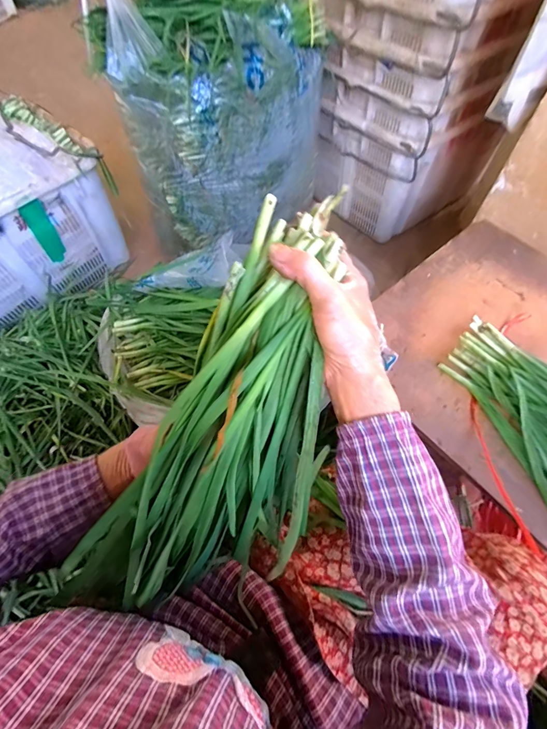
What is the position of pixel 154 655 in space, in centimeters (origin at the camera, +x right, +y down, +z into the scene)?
(-8.0, 19.5, 22.9)

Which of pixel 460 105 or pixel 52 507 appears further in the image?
pixel 460 105

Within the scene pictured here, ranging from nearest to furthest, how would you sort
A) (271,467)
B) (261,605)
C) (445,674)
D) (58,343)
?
(445,674)
(271,467)
(261,605)
(58,343)

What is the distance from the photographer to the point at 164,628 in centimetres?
27.3

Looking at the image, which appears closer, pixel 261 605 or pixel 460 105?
pixel 261 605

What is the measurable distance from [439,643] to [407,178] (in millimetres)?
1024

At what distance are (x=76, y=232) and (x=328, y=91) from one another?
2.639 ft

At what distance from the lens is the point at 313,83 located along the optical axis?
2.767 feet

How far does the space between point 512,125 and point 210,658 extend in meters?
0.979

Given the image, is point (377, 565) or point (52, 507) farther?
point (52, 507)

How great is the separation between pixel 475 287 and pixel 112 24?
2.744 feet

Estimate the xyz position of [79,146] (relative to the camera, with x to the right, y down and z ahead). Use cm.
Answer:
(-50.0, -56.3, 88.1)

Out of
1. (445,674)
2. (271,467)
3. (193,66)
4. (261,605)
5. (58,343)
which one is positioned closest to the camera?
(445,674)

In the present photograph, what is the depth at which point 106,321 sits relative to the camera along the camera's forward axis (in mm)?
665

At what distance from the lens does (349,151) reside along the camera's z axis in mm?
1026

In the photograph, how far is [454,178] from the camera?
1130 mm

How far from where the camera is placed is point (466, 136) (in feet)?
3.243

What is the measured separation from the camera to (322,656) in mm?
346

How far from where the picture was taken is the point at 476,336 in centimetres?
51.7

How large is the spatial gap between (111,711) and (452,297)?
636 millimetres

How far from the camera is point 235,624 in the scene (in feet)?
1.139

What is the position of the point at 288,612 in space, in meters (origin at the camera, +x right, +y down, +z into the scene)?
(0.016, 0.268, 0.369)

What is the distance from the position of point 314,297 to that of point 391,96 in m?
0.887
